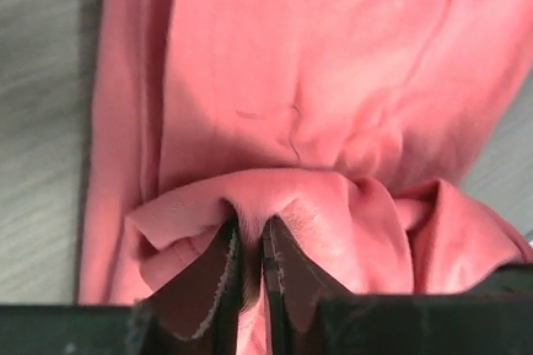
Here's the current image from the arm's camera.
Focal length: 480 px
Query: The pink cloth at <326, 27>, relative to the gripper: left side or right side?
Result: right
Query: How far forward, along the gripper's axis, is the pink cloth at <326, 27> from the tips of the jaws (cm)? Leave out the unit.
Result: 5.4
